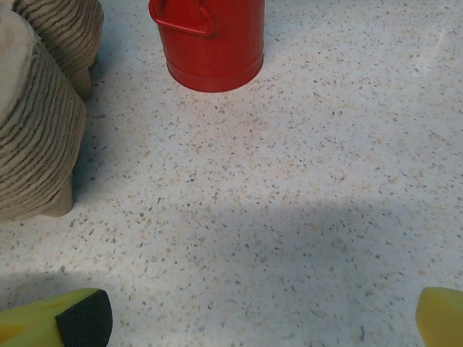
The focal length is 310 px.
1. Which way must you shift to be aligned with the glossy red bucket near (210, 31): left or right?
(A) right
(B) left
B
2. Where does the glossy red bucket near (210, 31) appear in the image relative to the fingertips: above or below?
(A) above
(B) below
A
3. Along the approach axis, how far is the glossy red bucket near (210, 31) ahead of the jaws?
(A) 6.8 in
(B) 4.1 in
A
